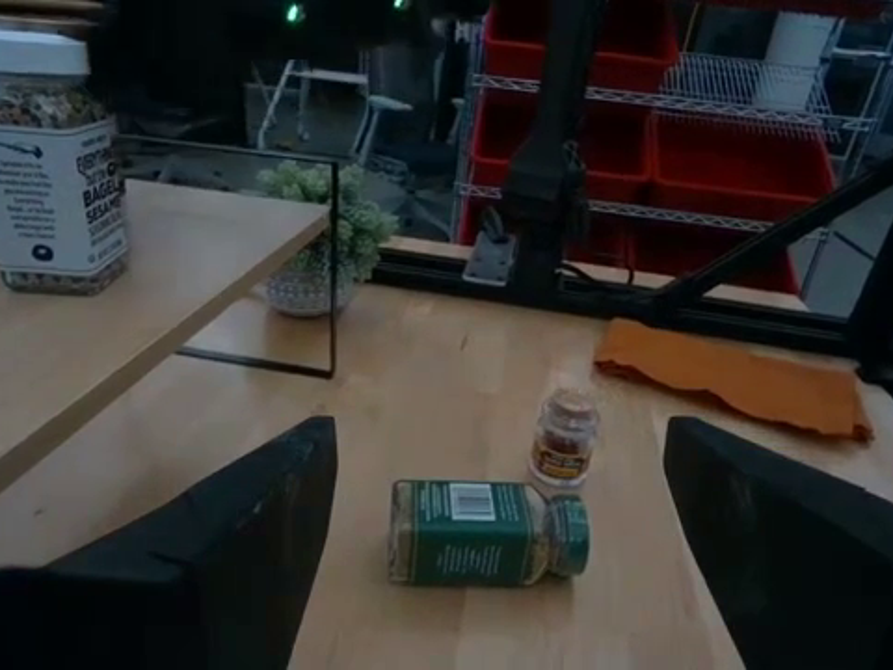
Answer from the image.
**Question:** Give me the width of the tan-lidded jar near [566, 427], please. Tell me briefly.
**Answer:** roughly 1.6 inches

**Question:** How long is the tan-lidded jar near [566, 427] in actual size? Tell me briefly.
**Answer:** 2.6 inches, roughly.

